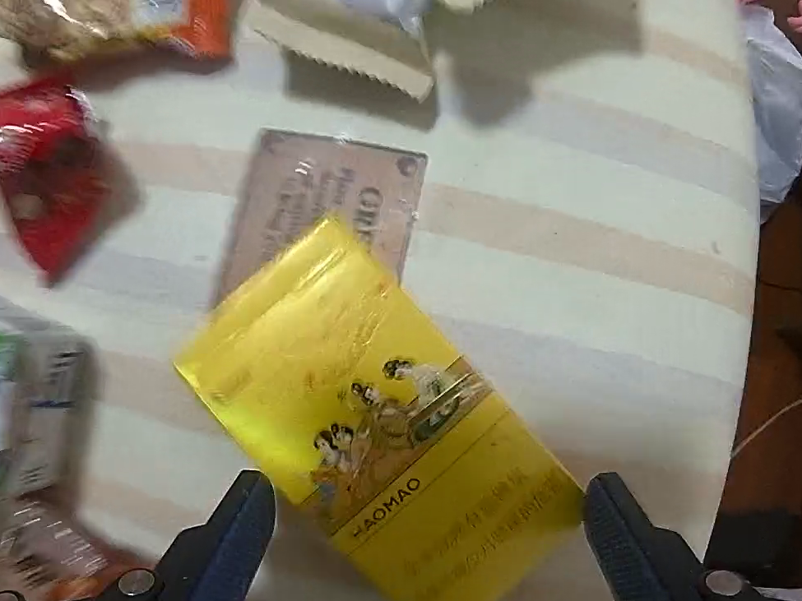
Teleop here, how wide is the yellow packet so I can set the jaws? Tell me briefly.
Around 5.2 cm, I'd say.

